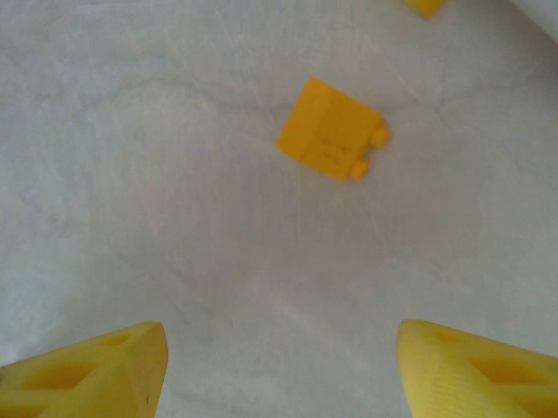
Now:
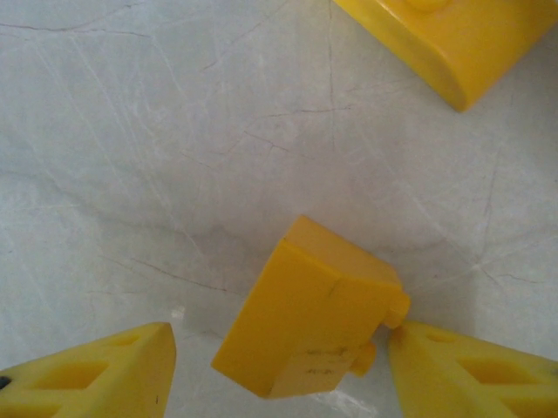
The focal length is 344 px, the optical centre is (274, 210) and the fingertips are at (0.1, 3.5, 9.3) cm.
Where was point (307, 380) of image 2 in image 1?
[324, 162]
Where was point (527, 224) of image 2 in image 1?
[467, 86]
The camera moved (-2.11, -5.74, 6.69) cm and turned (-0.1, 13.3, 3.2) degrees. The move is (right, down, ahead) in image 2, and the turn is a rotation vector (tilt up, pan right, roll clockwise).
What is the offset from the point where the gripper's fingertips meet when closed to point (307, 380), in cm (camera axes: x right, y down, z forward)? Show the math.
Same point in image 1: (324, 162)
Lens distortion: small
Without the rotation = (324, 162) rotated by (0.1, -13.3, -3.2) degrees = (241, 161)
Disparity in y = 161 − 380 = -219 px
Pixels from centre = 161 − 210 = -49 px
Depth = (focal length × move down − pixels from centre × move ahead) ÷ disparity = (344 × (-5.74) − (-49) × 6.69) ÷ (-219) = (-1974.56 − (-327.81)) ÷ (-219) = -1646.75 ÷ (-219) = 7.5 cm
Right of the camera = (x − centre x) × depth ÷ focal length = (307 − 274) × 7.5 ÷ 344 = 0.7 cm
Down from the camera = (y − centre y) × depth ÷ focal length = (380 − 210) × 7.5 ÷ 344 = 3.7 cm
From the fingertips = (right, down, depth) − fingertips = (0.7, 3.7, 7.5) − (0.1, 3.5, 9.3) = (0.6, 0.2, -1.8) cm
Would closing now pinch that exact spot? yes
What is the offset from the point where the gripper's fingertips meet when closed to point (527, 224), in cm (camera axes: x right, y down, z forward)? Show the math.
Same point in image 1: (467, 86)
Lens distortion: small
Without the rotation = (467, 86) rotated by (0.1, -13.3, -3.2) degrees = (366, 89)
Disparity in x = 366 − 527 = -161 px
Pixels from centre = 366 − 274 = 92 px
Depth = (focal length × move right − pixels from centre × move ahead) ÷ disparity = (344 × (-2.11) − 92 × 6.69) ÷ (-161) = (-725.84 − 615.48) ÷ (-161) = -1341.32 ÷ (-161) = 8.3 cm
Right of the camera = (x − centre x) × depth ÷ focal length = (527 − 274) × 8.3 ÷ 344 = 6.1 cm
Down from the camera = (y − centre y) × depth ÷ focal length = (224 − 210) × 8.3 ÷ 344 = 0.3 cm
From the fingertips = (right, down, depth) − fingertips = (6.1, 0.3, 8.3) − (0.1, 3.5, 9.3) = (6.0, -3.2, -1.0) cm
Would closing now pinch that exact spot? no
